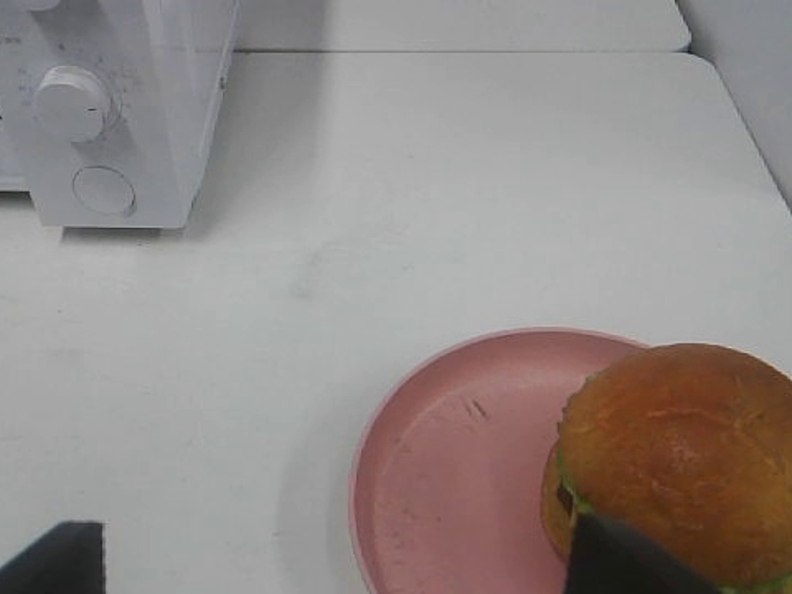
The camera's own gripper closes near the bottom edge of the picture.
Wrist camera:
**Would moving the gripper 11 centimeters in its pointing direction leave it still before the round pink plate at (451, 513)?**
Yes.

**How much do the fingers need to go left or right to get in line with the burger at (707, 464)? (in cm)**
Right 13.1 centimeters.

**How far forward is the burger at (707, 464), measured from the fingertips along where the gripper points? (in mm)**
About 149 millimeters.

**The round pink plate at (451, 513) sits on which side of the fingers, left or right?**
Right.

